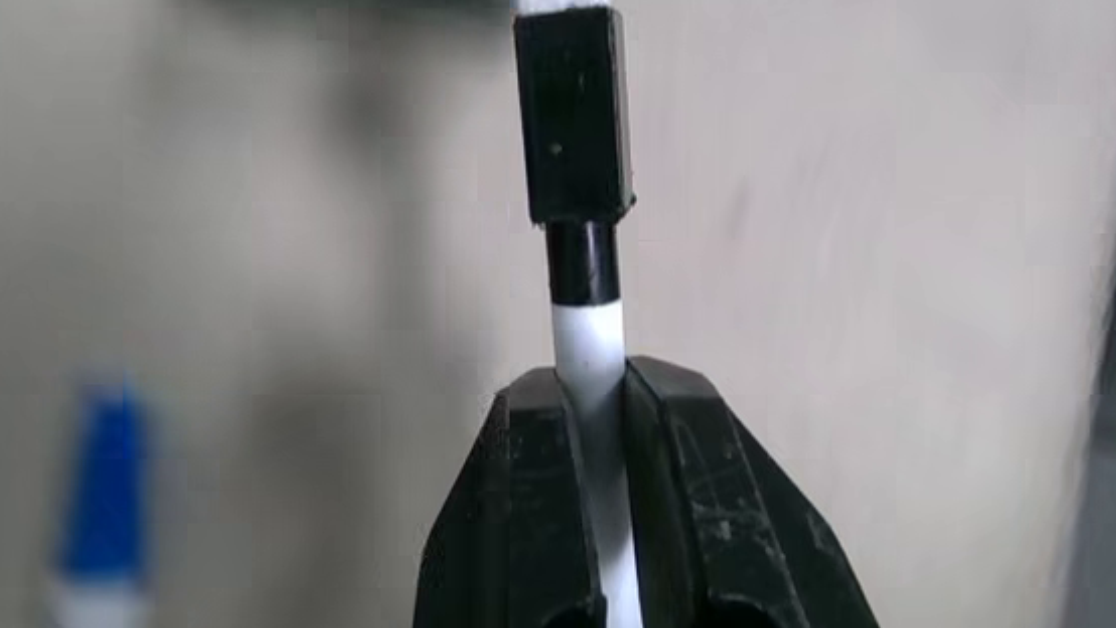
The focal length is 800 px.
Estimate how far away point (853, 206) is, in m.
0.164
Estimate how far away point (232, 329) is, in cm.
15.8
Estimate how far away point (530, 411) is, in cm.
8.6
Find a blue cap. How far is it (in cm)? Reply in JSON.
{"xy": [103, 548], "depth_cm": 14.6}
